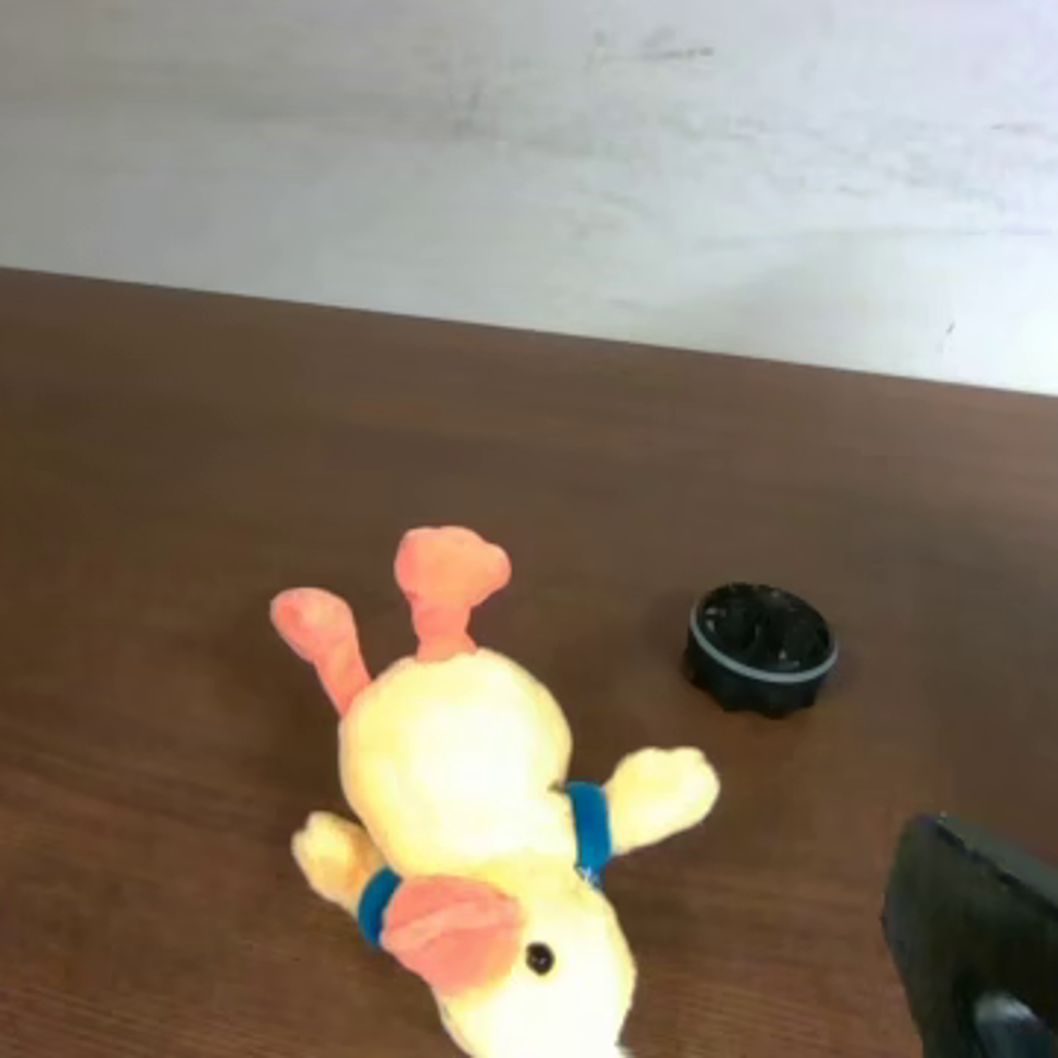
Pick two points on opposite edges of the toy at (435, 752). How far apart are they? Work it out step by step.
Real size ≈ 13.6 cm
Edges: (280, 595), (627, 946)
Apparent size = √((627 − 280)² + (946 − 595)²) = 494 px
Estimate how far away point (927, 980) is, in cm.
8.9
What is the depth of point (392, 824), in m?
0.248
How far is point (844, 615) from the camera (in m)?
0.390
